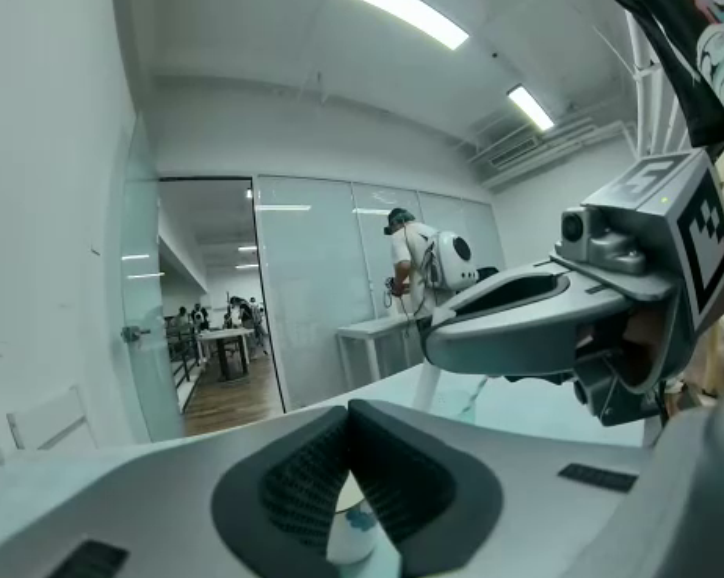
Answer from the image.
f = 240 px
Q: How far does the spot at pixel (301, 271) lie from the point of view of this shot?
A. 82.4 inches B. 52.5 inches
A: A
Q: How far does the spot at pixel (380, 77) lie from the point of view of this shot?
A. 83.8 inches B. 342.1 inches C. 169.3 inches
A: A
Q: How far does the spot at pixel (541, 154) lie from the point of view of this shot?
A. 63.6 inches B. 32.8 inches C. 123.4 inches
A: C
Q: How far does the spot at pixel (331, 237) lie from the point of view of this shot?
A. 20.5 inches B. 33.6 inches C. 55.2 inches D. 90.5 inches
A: D
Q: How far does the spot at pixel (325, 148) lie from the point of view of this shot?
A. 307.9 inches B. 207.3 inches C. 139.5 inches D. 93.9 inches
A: D
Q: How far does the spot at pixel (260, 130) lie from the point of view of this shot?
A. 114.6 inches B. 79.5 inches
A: B
